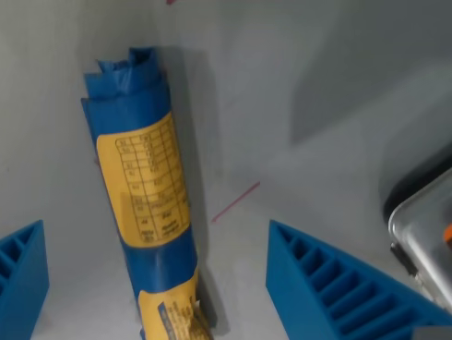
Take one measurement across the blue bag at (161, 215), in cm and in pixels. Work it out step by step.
True size ≈ 3.2 cm
Edges: (116, 225), (189, 209)
Size in the image = √((189 − 116)² + (225 − 209)²) = 75 px
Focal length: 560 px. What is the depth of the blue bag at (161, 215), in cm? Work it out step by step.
Distance from the camera = focal length × true size / size in the image = 560 × 3.2 / 75 = 23.9 cm
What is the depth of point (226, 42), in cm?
23.2
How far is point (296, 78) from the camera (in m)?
0.238
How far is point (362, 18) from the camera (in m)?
0.229
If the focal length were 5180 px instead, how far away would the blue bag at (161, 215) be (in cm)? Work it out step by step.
Distance from the camera = focal length × true size / size in the image = 5180 × 3.2 / 75 = 221.0 cm
